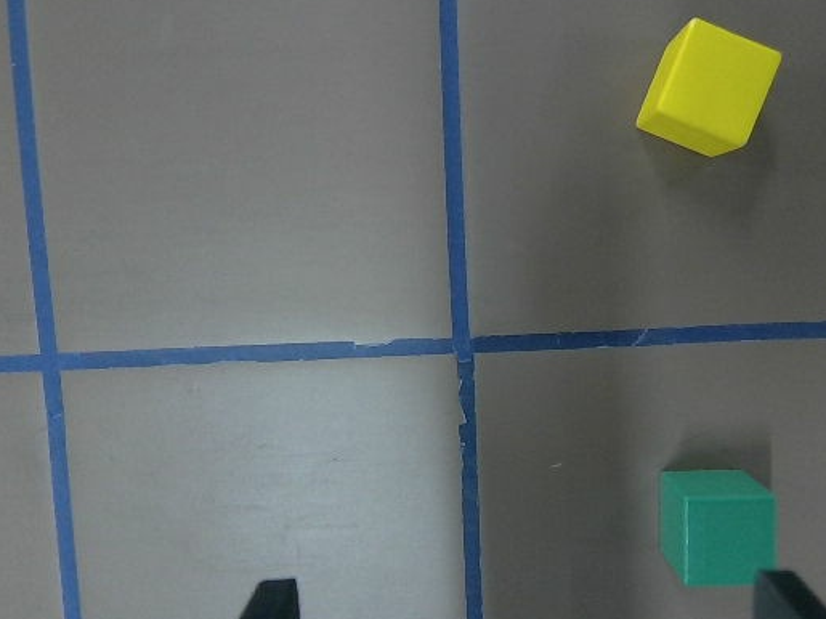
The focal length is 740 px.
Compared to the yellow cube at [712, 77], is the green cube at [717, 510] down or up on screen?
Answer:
Down
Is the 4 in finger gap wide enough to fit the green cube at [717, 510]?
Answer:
Yes
